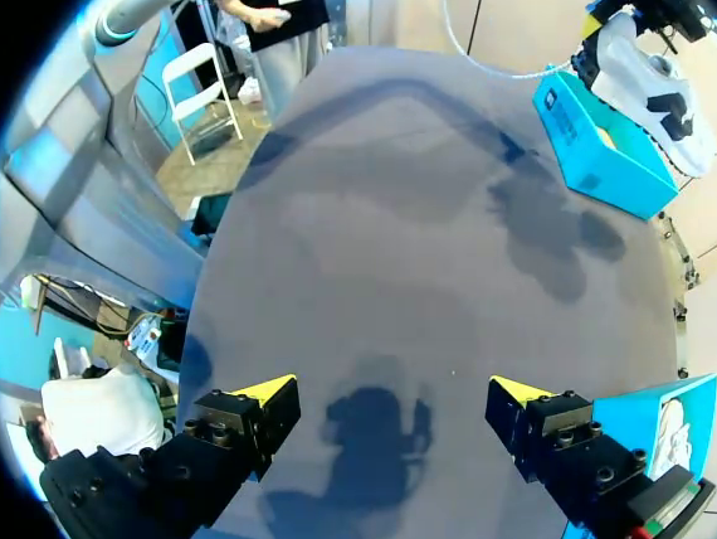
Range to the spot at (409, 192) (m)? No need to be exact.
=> 0.41
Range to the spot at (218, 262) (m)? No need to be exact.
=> 0.39
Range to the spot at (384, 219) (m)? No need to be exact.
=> 0.39
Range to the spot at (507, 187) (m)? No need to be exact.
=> 0.40
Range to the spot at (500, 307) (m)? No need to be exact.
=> 0.32
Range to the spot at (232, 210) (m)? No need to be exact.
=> 0.43
